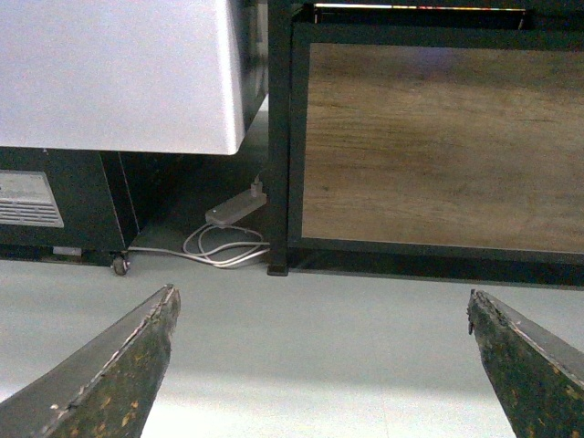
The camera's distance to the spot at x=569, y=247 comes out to 77 cm.
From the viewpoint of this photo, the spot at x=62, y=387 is 6 cm away.
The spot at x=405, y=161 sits 70 cm from the camera.
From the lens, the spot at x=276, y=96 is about 65 cm away.
